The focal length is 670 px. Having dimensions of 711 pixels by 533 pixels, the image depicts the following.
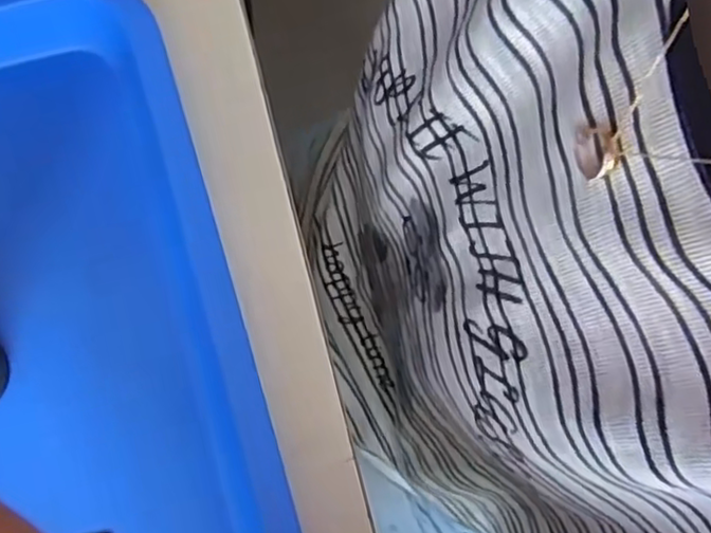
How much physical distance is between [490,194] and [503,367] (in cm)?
6.3

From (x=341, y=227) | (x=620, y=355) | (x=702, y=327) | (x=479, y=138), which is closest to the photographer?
(x=702, y=327)

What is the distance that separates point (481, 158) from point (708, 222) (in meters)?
0.087

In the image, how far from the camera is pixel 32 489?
26.6 centimetres

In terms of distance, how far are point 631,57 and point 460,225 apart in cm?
8.7

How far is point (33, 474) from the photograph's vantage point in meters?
0.270

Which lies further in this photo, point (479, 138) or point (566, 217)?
point (479, 138)

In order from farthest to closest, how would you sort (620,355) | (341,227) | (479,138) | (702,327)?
1. (341,227)
2. (479,138)
3. (620,355)
4. (702,327)

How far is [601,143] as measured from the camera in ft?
0.704

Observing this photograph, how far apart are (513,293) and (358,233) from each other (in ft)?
0.486

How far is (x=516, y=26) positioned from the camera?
0.235 m

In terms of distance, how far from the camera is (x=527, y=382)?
255mm

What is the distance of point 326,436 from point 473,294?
10.1cm

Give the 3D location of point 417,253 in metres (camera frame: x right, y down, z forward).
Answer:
(0.023, -0.006, 0.310)

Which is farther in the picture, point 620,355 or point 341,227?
point 341,227

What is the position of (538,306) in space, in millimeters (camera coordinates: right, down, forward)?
(57, 13, 250)

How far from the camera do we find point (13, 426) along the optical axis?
0.276 metres

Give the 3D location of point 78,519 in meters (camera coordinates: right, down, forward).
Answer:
(-0.118, 0.109, 0.268)

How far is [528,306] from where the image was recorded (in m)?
0.252

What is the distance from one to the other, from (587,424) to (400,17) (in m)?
0.171

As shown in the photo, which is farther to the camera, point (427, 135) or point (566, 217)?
point (427, 135)

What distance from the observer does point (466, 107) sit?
0.862 ft

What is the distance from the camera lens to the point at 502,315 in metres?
0.263
